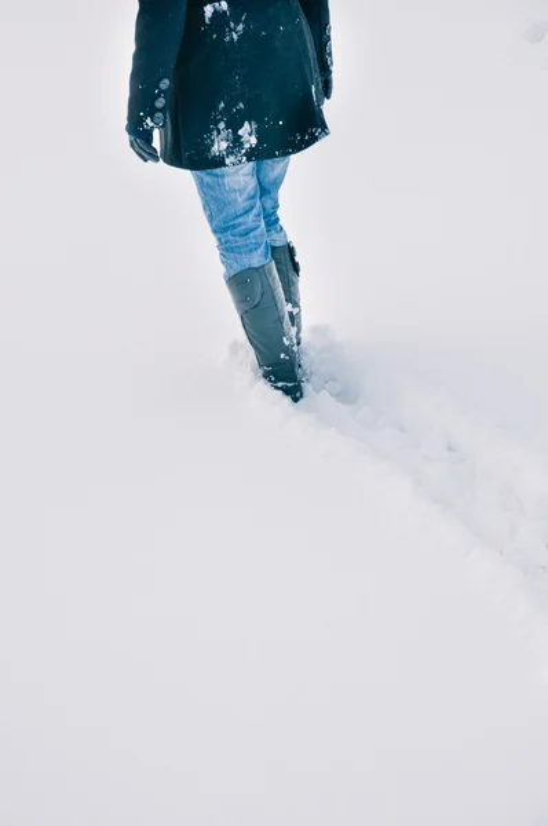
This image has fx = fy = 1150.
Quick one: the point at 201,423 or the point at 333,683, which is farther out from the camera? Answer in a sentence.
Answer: It would be the point at 201,423.
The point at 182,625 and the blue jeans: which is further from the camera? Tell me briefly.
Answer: Farther: the blue jeans
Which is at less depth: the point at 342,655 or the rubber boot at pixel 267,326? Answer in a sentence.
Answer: The point at 342,655 is closer.
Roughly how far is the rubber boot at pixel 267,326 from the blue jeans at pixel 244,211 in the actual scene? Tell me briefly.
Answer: ~0.30 metres
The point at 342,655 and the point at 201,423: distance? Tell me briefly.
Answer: Around 0.82 metres.
